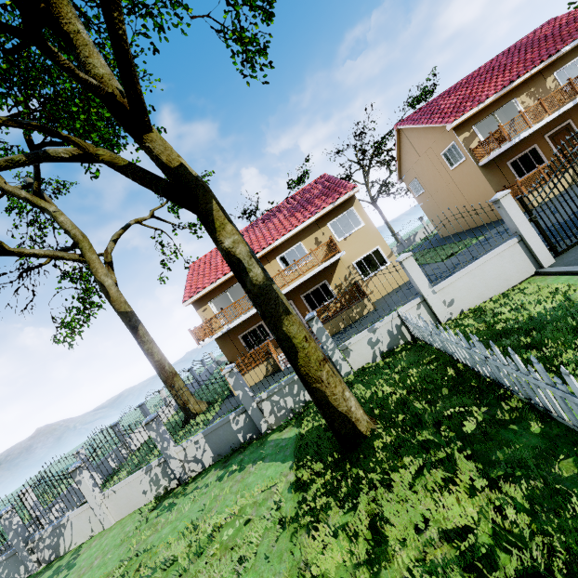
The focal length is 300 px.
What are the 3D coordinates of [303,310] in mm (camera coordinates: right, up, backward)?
(959, -1426, -19657)

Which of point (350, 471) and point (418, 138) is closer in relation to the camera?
point (350, 471)

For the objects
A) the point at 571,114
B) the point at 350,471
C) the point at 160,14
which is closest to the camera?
the point at 350,471

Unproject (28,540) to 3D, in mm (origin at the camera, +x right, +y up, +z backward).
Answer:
(-9138, -8808, -10439)

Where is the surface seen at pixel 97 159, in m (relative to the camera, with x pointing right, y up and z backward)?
(-4.05, 2.74, -6.23)

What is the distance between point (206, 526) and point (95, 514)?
22.5 ft

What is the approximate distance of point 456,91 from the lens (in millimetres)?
21362

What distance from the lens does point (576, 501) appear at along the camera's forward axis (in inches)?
113

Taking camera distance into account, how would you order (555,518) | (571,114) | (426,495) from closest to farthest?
(555,518) → (426,495) → (571,114)

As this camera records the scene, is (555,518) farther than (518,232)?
No

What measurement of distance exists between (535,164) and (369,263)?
11638 mm

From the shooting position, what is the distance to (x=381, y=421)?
5.96 metres

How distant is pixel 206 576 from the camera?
4916mm

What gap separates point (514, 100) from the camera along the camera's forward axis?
18187 mm

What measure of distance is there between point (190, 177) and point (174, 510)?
865 centimetres

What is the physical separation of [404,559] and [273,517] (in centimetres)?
271

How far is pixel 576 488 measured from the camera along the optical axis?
303 centimetres

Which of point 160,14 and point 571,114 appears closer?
point 160,14

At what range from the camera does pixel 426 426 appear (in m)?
4.95

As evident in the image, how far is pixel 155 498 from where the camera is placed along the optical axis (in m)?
9.89

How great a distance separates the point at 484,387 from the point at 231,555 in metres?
5.17

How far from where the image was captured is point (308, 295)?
19.6 m

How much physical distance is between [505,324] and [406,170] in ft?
77.4
